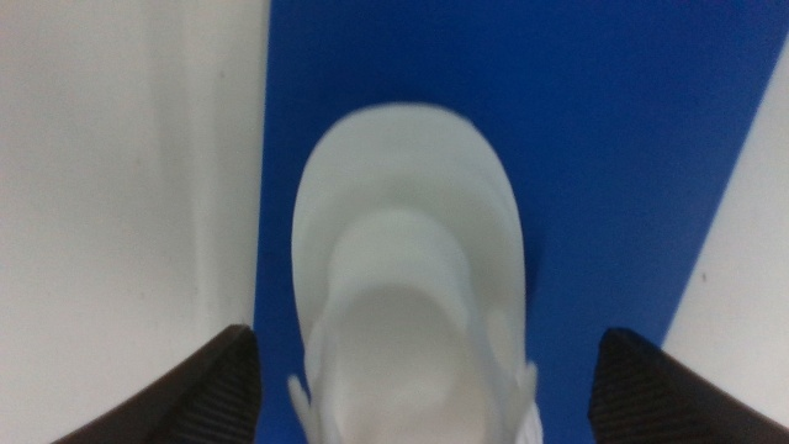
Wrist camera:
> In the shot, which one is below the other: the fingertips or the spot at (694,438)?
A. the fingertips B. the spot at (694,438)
B. the spot at (694,438)
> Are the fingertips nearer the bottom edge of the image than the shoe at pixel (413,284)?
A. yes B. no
A. yes
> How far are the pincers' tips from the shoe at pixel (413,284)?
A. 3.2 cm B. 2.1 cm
B. 2.1 cm
